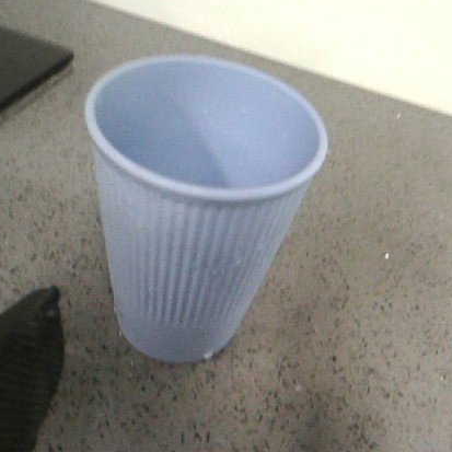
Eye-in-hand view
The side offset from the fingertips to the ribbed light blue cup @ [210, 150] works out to 2.3 centimetres left.
